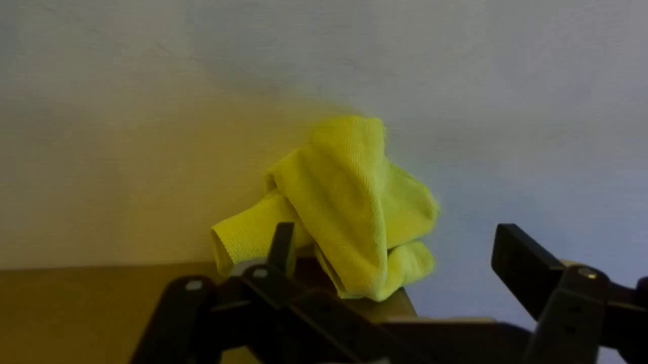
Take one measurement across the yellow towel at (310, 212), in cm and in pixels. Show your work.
Real size ≈ 12.9 cm
Opposite edges: (277, 163), (368, 297)
Size in the image = √((368 - 277)² + (297 - 163)²) = 162 px
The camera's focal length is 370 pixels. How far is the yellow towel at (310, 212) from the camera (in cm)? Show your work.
Distance from the camera = focal length × real size / size in the image = 370 × 12.9 / 162 = 29.5 cm
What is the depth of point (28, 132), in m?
0.31
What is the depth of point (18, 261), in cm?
34.4
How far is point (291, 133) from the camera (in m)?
0.33
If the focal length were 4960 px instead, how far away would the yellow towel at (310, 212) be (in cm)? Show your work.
Distance from the camera = focal length × real size / size in the image = 4960 × 12.9 / 162 = 395.0 cm
